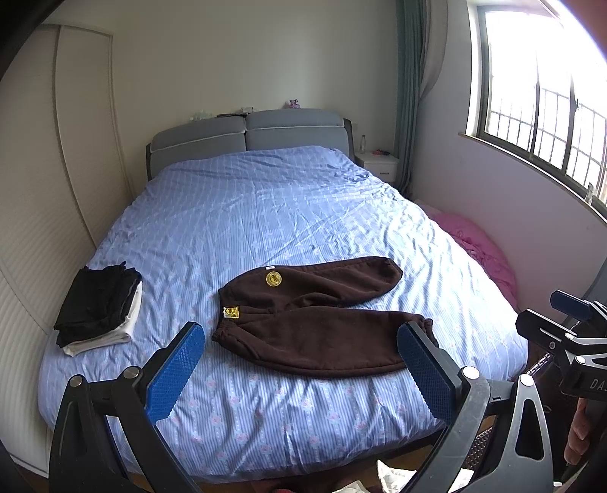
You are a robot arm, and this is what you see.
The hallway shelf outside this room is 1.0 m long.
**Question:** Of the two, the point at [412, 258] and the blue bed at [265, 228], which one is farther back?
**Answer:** The blue bed at [265, 228].

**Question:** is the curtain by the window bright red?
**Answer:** No, the curtain is a grayish blue-green.

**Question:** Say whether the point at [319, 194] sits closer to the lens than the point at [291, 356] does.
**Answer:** No.

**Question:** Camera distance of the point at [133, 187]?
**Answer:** About 208.2cm.

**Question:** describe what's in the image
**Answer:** A bedroom with dark brown pants laid out on a blue-covered bed, a folded pile of clothes to the left, a window on the right, and black gripper arms with blue pads in front.

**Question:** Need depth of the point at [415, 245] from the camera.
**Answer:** About 82.2cm.

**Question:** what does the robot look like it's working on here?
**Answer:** It looks like it's folding a pair of pants on the bed.

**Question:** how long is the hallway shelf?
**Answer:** The hallway shelf is 1.0 m long.

